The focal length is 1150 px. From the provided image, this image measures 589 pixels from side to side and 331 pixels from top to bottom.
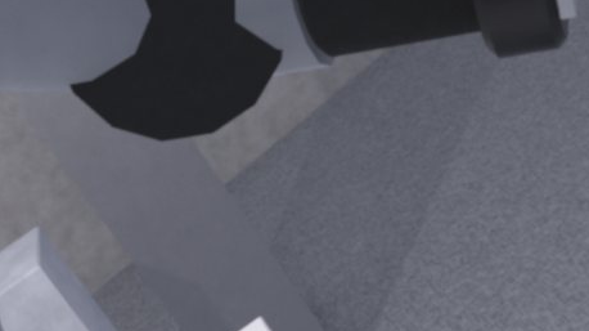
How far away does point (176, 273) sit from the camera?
2.39 m

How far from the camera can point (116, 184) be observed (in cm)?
232.8

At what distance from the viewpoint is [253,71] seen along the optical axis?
0.47m

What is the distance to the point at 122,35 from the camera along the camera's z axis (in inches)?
17.83

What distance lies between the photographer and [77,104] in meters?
2.28

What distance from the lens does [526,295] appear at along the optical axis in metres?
2.41

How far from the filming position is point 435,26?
0.46 metres

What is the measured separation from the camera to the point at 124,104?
1.528ft
